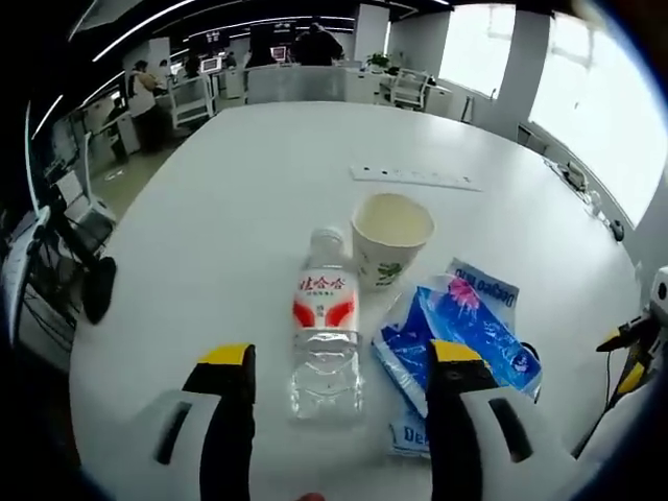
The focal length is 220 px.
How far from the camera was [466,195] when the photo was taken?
365 millimetres

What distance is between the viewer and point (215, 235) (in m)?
0.255

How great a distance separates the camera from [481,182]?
0.416 metres

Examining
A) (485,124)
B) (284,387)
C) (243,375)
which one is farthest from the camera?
(485,124)

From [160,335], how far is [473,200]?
1.698ft

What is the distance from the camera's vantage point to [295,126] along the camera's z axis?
1.673 feet

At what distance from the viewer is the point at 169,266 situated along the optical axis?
0.711 feet

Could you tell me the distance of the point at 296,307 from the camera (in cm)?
15.3

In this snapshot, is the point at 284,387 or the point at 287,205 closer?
the point at 284,387

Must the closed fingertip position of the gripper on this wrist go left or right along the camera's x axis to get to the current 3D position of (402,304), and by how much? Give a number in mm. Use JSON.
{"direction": "right", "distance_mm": 54}

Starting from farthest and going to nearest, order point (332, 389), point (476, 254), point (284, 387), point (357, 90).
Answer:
point (357, 90)
point (476, 254)
point (284, 387)
point (332, 389)

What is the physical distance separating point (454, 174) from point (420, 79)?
2.973m

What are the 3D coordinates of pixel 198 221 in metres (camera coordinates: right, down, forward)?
(-0.204, -0.038, 0.268)

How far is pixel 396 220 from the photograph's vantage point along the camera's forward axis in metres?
0.203

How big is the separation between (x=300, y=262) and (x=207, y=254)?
0.119m

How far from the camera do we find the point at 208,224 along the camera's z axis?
266mm

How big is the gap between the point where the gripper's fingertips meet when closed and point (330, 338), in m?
0.016

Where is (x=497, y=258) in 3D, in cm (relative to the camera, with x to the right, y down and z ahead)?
(23.3, 1.4, 27.0)

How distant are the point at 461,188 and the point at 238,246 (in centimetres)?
40.5

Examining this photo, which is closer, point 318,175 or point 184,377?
point 184,377

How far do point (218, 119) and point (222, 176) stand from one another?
17.75 inches

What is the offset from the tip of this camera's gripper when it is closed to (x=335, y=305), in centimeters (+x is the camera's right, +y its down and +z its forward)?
(-0.1, -1.1, 2.6)

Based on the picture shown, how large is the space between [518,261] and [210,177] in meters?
0.549

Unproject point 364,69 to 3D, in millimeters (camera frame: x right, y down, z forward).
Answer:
(325, -2455, 2282)

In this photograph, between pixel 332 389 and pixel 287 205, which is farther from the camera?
pixel 287 205

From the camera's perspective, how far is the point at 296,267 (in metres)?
0.235

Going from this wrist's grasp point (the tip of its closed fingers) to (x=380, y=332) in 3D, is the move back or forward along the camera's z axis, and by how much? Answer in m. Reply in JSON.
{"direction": "forward", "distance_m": 0.049}
